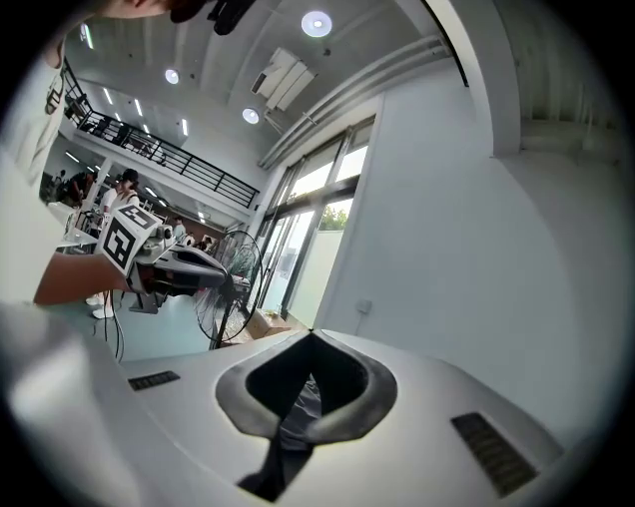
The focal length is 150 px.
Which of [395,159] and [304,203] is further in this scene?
[304,203]

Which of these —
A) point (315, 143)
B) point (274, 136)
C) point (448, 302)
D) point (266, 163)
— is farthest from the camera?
point (266, 163)

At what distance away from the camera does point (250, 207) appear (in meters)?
4.462

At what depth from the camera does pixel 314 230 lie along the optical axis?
216.4cm

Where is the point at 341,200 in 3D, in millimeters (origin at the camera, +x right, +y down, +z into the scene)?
(335, -733, 1986)

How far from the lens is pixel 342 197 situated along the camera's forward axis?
196.2 cm

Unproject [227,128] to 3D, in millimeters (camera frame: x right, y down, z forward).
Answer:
(-2845, -3970, 3504)

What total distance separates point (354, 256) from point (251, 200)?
4480 millimetres

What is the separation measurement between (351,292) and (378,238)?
434mm

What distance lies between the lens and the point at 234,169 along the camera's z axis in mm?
3957

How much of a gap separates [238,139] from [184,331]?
17.336ft

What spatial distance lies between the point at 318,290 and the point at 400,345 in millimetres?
1111

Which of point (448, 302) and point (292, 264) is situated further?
point (292, 264)

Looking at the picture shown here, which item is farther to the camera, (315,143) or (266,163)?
(266,163)

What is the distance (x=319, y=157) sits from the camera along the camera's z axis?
3057 millimetres

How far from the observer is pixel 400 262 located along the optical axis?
2.765 ft

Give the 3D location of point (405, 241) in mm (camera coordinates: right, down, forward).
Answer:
(553, -79, 864)

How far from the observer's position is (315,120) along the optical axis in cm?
267.7

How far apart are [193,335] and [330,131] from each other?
4373 mm

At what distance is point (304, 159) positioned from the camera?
11.881ft

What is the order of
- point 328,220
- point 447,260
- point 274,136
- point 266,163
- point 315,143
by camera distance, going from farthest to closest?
1. point 266,163
2. point 274,136
3. point 315,143
4. point 328,220
5. point 447,260

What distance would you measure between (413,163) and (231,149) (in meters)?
5.100

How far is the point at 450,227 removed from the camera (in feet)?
2.218
